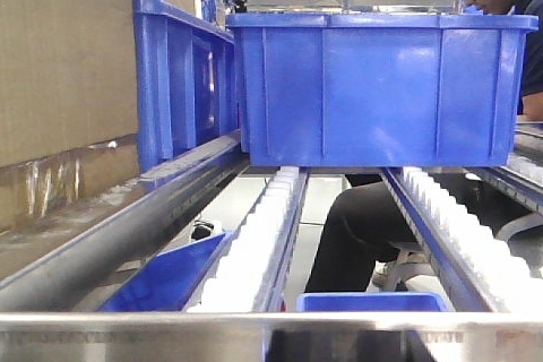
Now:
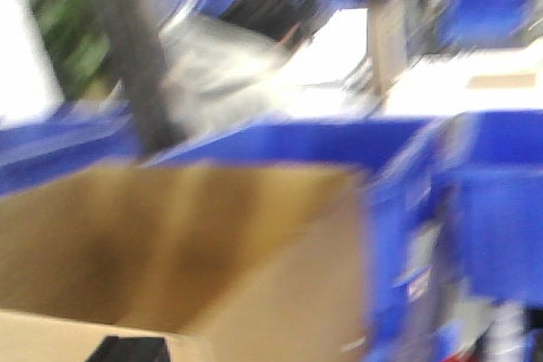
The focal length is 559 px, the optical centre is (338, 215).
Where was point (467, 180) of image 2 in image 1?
[239, 29]
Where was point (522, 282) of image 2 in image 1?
[298, 140]
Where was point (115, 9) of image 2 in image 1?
out of view
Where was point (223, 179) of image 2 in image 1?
out of view
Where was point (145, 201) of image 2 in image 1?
out of view
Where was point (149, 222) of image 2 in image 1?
out of view
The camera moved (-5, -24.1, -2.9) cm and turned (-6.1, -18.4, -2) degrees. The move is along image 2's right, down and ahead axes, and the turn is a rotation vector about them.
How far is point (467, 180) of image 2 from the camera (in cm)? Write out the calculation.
In image 1: (239, 29)
Lens distortion: small
Without the rotation = (239, 29) rotated by (6.1, 18.4, 2) degrees = (428, -40)
Disparity in y = -40 - 180 = -220 px
Pixels from centre = -40 - 215 = -255 px
Depth = (focal length · move down - pixels from centre · move ahead) / disparity = (559 · (-24.1) - (-255) · (-2.9)) / (-220) = (-13471.9 - 739.5) / (-220) = -14211.4 / (-220) = 64.6 cm
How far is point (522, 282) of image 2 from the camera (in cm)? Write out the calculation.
In image 1: (298, 140)
Lens distortion: small
Without the rotation = (298, 140) rotated by (6.1, 18.4, 2) degrees = (486, 76)
Disparity in y = 76 - 282 = -206 px
Pixels from centre = 76 - 215 = -139 px
Depth = (focal length · move down - pixels from centre · move ahead) / disparity = (559 · (-24.1) - (-139) · (-2.9)) / (-206) = (-13471.9 - 403.1) / (-206) = -13875 / (-206) = 67.4 cm
